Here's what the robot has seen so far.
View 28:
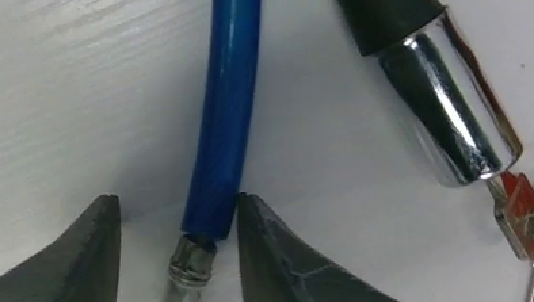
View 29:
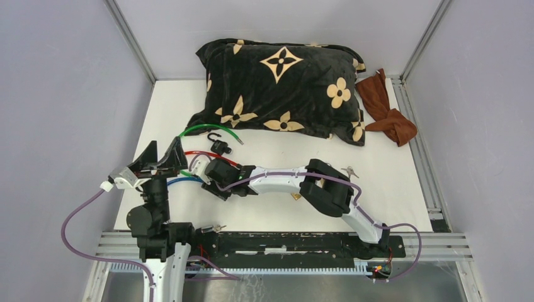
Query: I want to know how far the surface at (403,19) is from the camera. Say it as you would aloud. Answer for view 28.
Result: thirteen centimetres
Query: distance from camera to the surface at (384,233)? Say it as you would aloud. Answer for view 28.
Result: sixteen centimetres
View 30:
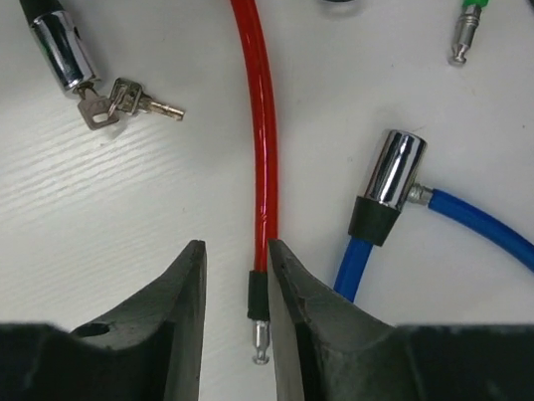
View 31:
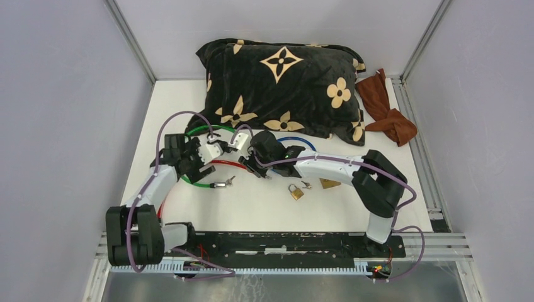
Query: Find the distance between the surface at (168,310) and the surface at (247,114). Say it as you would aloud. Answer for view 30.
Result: seventeen centimetres
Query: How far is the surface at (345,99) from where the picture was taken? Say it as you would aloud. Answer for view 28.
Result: fifteen centimetres
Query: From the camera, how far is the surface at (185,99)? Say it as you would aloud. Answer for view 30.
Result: twenty-three centimetres
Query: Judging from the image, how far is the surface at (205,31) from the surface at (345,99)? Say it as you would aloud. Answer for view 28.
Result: four centimetres
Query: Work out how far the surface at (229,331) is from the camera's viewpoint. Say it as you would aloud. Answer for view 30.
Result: twenty-four centimetres
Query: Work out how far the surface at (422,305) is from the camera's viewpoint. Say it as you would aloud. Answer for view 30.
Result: twenty-five centimetres
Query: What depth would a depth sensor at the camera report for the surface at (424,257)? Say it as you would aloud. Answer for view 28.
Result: sixteen centimetres
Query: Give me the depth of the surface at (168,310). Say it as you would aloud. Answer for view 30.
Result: eight centimetres
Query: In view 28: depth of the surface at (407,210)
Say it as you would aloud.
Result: sixteen centimetres
